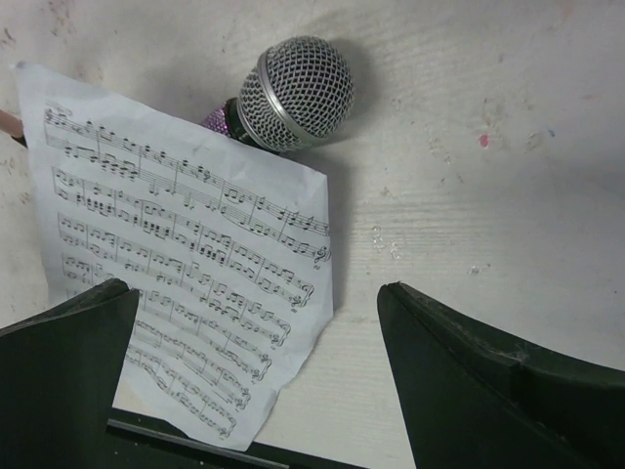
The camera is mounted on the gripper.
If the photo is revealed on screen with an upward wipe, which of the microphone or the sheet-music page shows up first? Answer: The sheet-music page.
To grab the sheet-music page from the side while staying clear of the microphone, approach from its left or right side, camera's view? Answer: Left.
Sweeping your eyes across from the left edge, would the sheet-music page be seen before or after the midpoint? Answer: Before.
